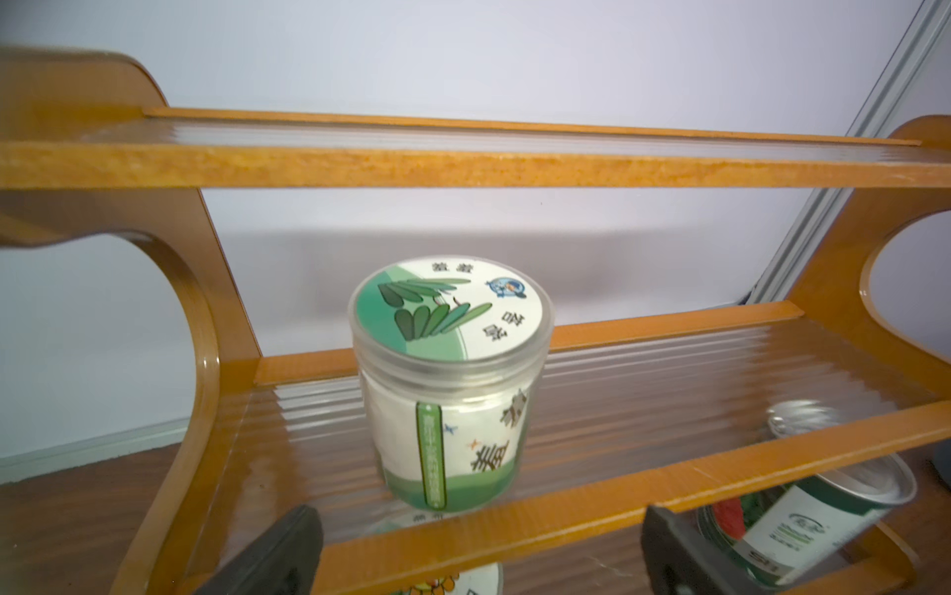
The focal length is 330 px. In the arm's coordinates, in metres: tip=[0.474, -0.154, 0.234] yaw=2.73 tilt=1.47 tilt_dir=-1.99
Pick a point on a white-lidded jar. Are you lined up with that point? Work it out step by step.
White-lidded jar: pixel (450, 319)
Where the gripper would land if lowered vertically: below the image
Offset right in the image ≈ -0.012 m
Offset up in the image ≈ 0.054 m
Image right, in the arm's axes = (cos(yaw), sin(yaw)) = (cos(2.73), sin(2.73)) = (-0.916, 0.400)
Image up, in the arm's axes = (-sin(yaw), cos(yaw)) = (-0.400, -0.916)
Move = offset right × image right + offset up × image up = -0.012 × (-0.916, 0.400) + 0.054 × (-0.400, -0.916) = (-0.011, -0.054) m
Target = tip + move = (0.474, -0.154) + (-0.011, -0.054) = (0.463, -0.208) m
Length of the move = √((-0.011)² + (-0.054)²) = 0.055 m
Lined up (within 0.02 m)? 0.055 ≥ 0.02, so no
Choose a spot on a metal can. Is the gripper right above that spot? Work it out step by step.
Metal can: pixel (780, 527)
Where the gripper would land if lowered vertically: below the image
Offset right in the image ≈ 0.215 m
Offset up in the image ≈ 0.069 m
Image right, in the arm's axes = (cos(yaw), sin(yaw)) = (cos(2.73), sin(2.73)) = (-0.916, 0.400)
Image up, in the arm's axes = (-sin(yaw), cos(yaw)) = (-0.400, -0.916)
Move = offset right × image right + offset up × image up = 0.215 × (-0.916, 0.400) + 0.069 × (-0.400, -0.916) = (-0.225, 0.023) m
Target = tip + move = (0.474, -0.154) + (-0.225, 0.023) = (0.249, -0.131) m
Length of the move = √((-0.225)² + 0.023²) = 0.226 m
Lined up (within 0.02 m)? 0.226 ≥ 0.02, so no
